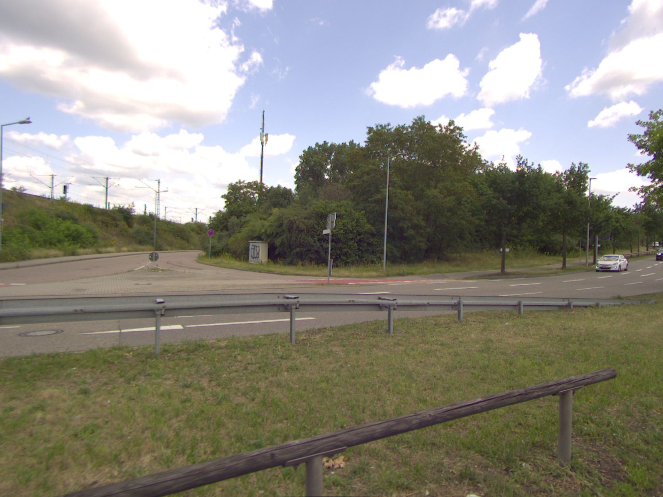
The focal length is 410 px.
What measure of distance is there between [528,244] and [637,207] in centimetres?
3299

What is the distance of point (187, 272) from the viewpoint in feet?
78.6

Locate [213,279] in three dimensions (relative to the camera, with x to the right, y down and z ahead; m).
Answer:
(-5.68, 1.44, 19.55)

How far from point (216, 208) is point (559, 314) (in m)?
50.8

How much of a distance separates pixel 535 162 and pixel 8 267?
33.4 metres

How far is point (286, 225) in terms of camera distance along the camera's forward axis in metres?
35.0

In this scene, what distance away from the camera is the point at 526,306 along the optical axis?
10.3 metres

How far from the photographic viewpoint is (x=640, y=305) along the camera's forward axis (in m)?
10.6

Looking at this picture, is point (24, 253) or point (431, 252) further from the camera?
point (431, 252)

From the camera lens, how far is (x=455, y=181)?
3875cm

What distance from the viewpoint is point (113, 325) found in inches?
324

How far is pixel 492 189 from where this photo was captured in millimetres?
29499

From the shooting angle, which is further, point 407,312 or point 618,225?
point 618,225

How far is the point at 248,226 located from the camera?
3928cm

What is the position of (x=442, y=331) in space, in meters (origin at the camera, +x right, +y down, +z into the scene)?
(2.00, 1.44, 7.34)

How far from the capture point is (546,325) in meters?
7.65

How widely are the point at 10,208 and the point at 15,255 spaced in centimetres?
1678

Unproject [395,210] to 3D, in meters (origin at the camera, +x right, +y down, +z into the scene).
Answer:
(5.58, -3.19, 35.57)

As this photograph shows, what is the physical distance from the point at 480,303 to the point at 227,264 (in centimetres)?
2634

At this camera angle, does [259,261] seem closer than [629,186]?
No

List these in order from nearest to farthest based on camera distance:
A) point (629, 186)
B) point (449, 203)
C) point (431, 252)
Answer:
1. point (629, 186)
2. point (449, 203)
3. point (431, 252)

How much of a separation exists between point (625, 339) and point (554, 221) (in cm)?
3464

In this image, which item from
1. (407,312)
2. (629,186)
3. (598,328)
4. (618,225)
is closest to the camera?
(598,328)
